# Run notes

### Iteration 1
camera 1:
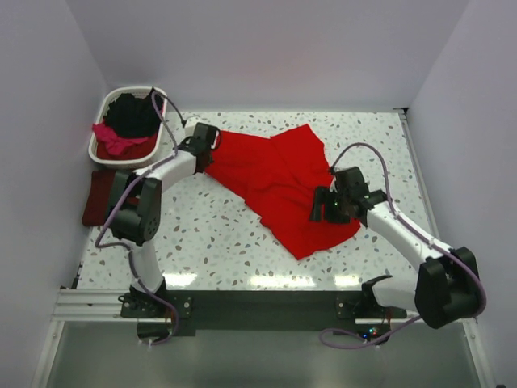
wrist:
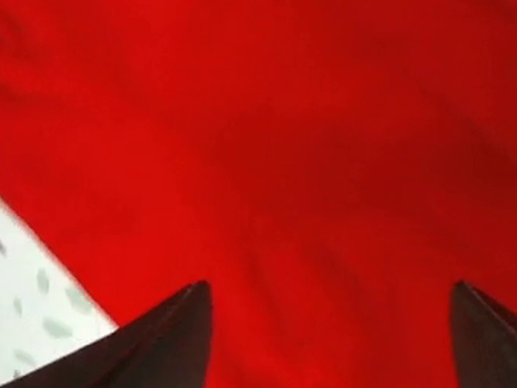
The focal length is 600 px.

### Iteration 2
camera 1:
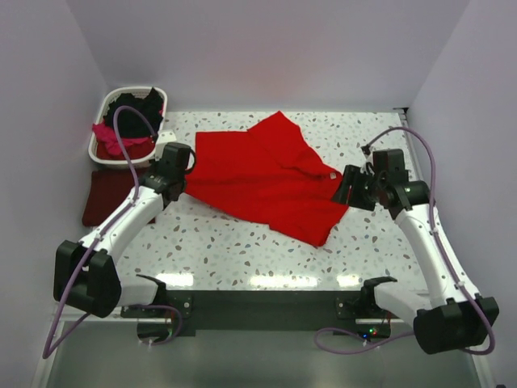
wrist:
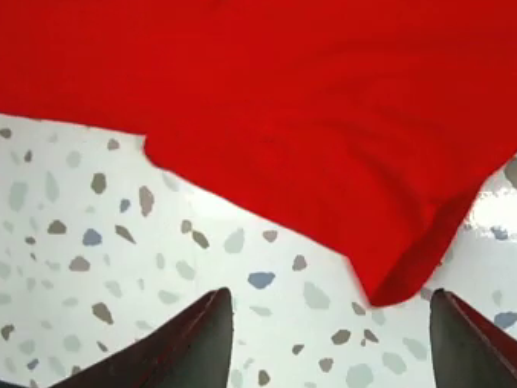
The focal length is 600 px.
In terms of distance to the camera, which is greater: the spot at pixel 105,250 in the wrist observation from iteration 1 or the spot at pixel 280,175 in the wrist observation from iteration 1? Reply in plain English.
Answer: Comparing the spot at pixel 280,175 in the wrist observation from iteration 1 and the spot at pixel 105,250 in the wrist observation from iteration 1, the more distant object is the spot at pixel 105,250 in the wrist observation from iteration 1.
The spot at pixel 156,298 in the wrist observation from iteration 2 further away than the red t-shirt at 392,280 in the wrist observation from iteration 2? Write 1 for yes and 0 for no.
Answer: 1
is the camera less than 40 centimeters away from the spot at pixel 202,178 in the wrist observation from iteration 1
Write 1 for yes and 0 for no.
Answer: 1
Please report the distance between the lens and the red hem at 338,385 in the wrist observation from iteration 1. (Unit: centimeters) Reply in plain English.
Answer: The distance between the lens and the red hem at 338,385 in the wrist observation from iteration 1 is 22.9 centimeters.
